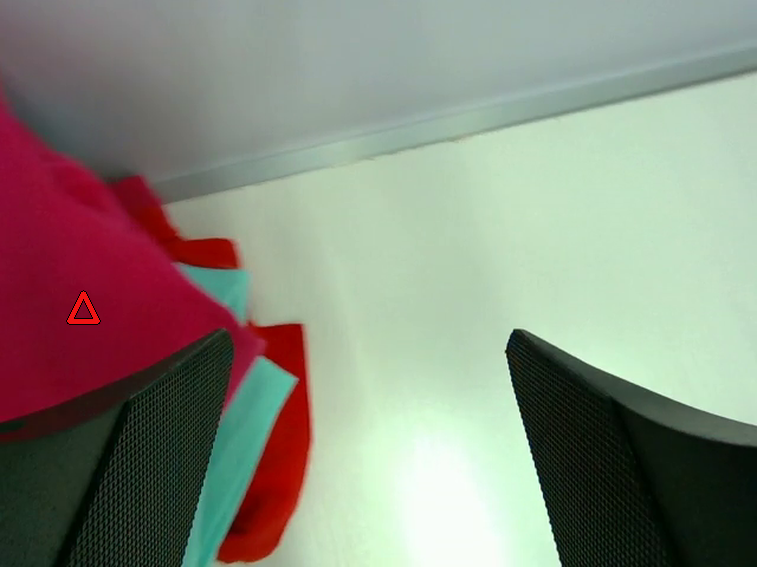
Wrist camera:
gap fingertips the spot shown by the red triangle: 128 mm
